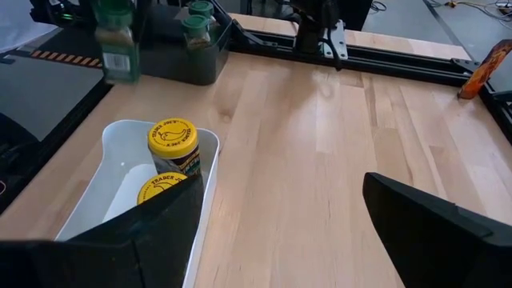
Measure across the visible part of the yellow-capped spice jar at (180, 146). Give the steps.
Actual size ≈ 4.6 cm
Edges: (150, 149), (198, 145)
Size in the image = √((198 − 150)² + (149 − 145)²) = 48 px
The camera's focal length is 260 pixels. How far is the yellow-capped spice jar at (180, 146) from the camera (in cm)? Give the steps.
Depth = focal length × actual size ÷ size in the image = 260 × 4.6 ÷ 48 = 24.9 cm
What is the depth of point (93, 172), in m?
0.35
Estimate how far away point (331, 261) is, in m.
0.30
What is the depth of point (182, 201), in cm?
8.5
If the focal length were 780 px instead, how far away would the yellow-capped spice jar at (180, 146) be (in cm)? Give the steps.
Depth = focal length × actual size ÷ size in the image = 780 × 4.6 ÷ 48 = 74.7 cm
